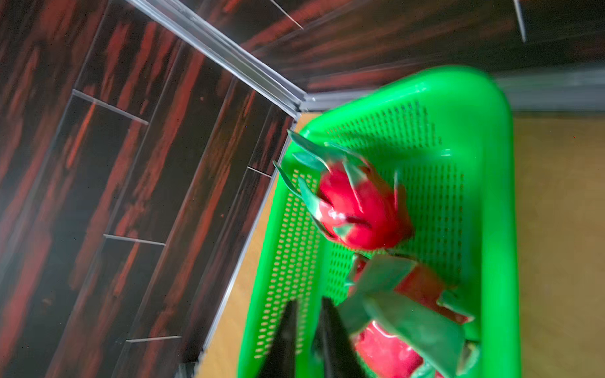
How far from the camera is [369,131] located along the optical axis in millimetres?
281

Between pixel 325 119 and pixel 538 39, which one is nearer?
pixel 538 39

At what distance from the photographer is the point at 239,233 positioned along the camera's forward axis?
624 millimetres

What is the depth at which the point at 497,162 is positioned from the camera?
0.490ft

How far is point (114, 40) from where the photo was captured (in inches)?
15.42

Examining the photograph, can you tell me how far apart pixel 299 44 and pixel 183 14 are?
240 mm

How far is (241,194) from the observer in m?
0.60

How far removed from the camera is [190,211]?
1.756ft

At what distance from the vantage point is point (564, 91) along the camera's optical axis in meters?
0.21

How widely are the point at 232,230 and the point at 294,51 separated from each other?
1.431 feet

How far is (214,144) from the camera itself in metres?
0.53

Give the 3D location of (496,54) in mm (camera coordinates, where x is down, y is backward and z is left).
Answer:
(-130, -227, -201)

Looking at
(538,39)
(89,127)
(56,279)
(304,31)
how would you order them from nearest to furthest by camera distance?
(538,39)
(304,31)
(89,127)
(56,279)

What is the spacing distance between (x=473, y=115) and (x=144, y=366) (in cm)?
81.4

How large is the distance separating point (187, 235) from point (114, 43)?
38.5 cm

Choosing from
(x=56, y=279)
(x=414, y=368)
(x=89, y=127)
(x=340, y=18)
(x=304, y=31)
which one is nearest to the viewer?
(x=414, y=368)

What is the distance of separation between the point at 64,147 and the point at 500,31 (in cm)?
63.5

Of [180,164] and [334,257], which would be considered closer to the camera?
[334,257]

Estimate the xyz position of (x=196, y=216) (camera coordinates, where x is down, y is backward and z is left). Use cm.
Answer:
(6.3, -54.6, 26.0)

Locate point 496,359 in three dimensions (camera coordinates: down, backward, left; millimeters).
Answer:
(88, -124, -107)

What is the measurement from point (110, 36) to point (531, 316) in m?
0.67

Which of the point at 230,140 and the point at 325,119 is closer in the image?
the point at 325,119

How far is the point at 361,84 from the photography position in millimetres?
399
